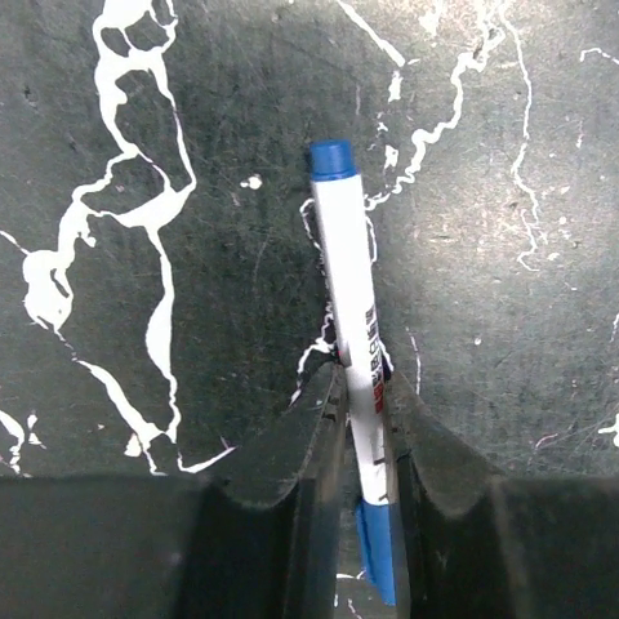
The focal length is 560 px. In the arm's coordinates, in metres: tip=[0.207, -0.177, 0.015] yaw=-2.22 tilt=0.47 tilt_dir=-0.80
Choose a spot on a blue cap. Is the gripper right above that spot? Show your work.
Blue cap: pixel (330, 151)
Going straight down, the gripper lands at: (362, 381)
Gap right in the image ~ -0.007 m
Gap up in the image ~ 0.061 m
Image right, in the arm's axes = (cos(yaw), sin(yaw)) = (cos(-2.22), sin(-2.22)) = (-0.605, -0.797)
Image up, in the arm's axes = (-sin(yaw), cos(yaw)) = (0.797, -0.605)
Move = gap right * image right + gap up * image up = -0.007 * (-0.605, -0.797) + 0.061 * (0.797, -0.605) = (0.053, -0.031) m
New position = tip + move = (0.207, -0.177) + (0.053, -0.031) = (0.260, -0.208) m
Length of the move = sqrt(0.053**2 + (-0.031)**2) = 0.061 m
Lined up (within 0.02 m)? 0.061 >= 0.02, so no
